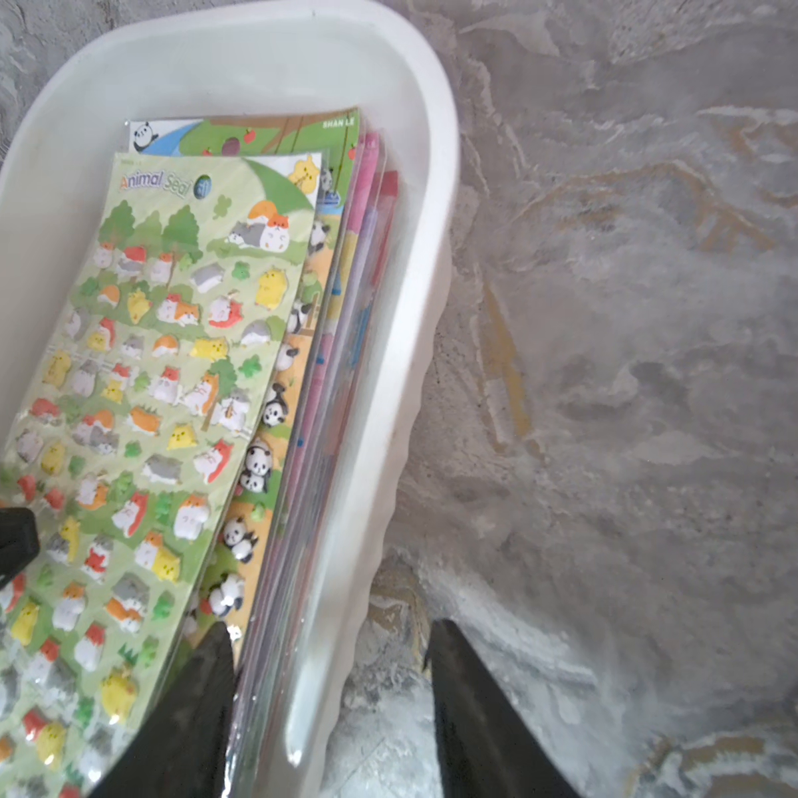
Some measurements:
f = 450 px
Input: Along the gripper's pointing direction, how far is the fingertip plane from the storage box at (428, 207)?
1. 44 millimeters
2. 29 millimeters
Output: 1.
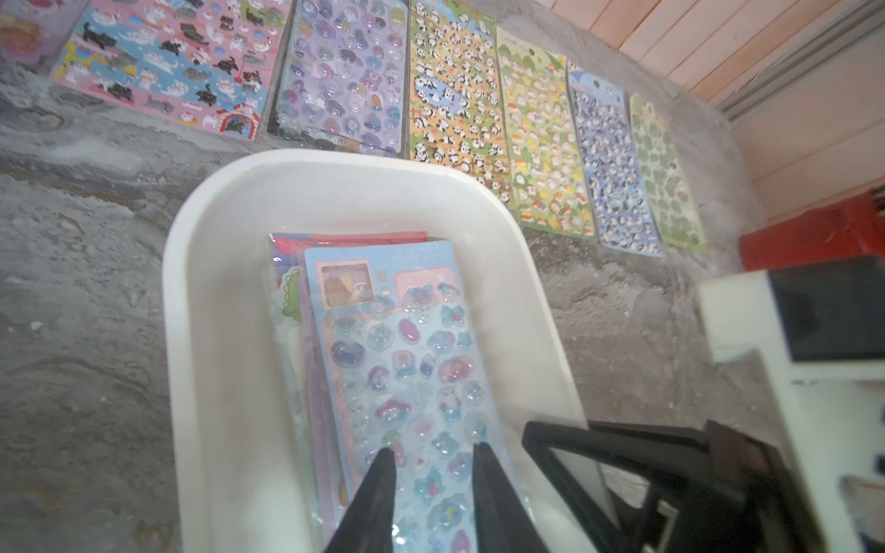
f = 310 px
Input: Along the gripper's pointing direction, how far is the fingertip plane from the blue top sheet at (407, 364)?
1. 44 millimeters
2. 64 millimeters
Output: 2.
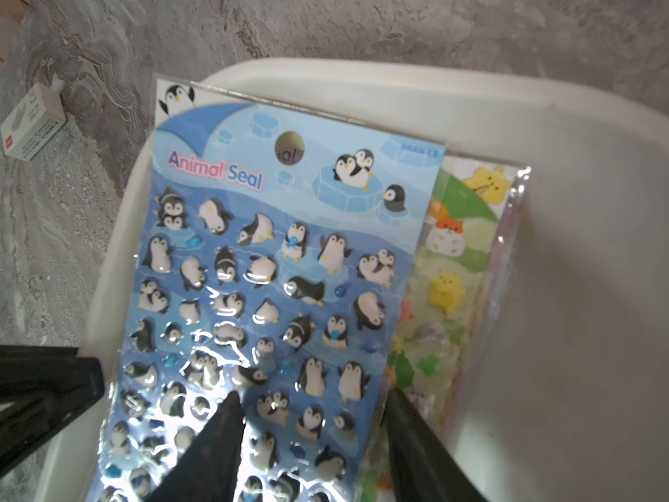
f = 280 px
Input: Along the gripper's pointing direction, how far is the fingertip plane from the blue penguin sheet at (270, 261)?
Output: 16 millimeters
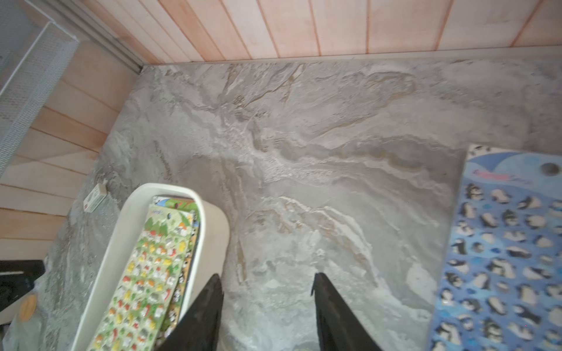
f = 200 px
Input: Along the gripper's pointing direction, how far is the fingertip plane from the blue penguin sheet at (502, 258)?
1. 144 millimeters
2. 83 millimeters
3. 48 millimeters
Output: 3.
